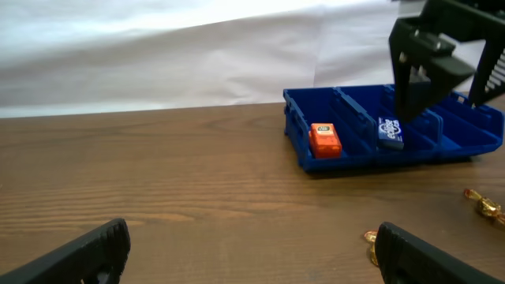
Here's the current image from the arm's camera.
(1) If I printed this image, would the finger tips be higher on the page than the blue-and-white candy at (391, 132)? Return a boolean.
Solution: False.
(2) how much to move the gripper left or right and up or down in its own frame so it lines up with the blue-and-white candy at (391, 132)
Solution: The gripper should go 0.205 m to the right and 0.088 m down.
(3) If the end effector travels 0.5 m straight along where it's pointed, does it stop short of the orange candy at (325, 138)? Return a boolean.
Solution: false
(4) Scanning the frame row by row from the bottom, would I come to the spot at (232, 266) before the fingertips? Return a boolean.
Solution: True.
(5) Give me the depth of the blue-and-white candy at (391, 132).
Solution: It's about 0.394 m away.
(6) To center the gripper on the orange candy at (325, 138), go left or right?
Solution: Going by the photo, right.
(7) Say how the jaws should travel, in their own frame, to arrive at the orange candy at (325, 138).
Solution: In gripper coordinates, the offset from the fingertips to the orange candy at (325, 138) is 0.101 m to the right, 0.094 m down and 0.287 m forward.
